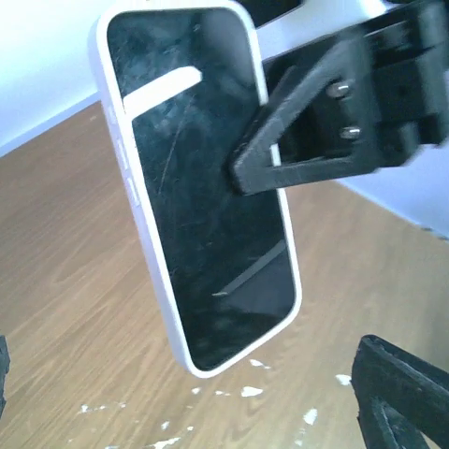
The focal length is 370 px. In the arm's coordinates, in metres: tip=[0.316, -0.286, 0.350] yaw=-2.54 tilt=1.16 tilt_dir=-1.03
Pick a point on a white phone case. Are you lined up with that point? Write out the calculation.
White phone case: at (121, 140)
Going straight down, the gripper lands: below the picture
Gap right in the picture ≈ -0.022 m
Gap up in the picture ≈ 0.072 m
Picture right, in the arm's axes = (cos(yaw), sin(yaw)) = (cos(-2.54), sin(-2.54)) = (-0.824, -0.566)
Picture up, in the arm's axes = (-sin(yaw), cos(yaw)) = (0.566, -0.824)
Move = gap right × picture right + gap up × picture up = -0.022 × (-0.824, -0.566) + 0.072 × (0.566, -0.824) = (0.059, -0.047) m
New position = tip + move = (0.316, -0.286) + (0.059, -0.047) = (0.375, -0.333) m
Distance to move = √(0.059² + (-0.047)²) = 0.075 m
Lined up (within 0.02 m)? 0.075 ≥ 0.02, so no
